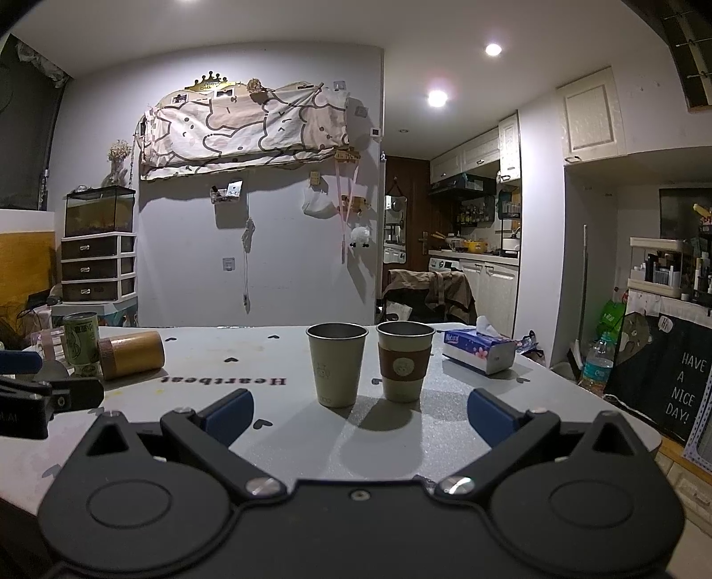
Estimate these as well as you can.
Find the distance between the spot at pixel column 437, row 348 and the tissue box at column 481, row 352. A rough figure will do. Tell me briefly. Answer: It comes to 162 mm.
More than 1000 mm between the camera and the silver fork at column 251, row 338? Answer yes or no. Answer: I can't answer that: there isn't a silver fork in the photo.
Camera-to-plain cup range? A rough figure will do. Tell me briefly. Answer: Approximately 413 mm.
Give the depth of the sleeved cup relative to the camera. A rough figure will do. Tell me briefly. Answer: 430 mm or so.
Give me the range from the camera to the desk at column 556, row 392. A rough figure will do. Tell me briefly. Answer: About 458 mm.
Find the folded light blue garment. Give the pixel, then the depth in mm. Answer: This photo doesn't show any folded light blue garment.
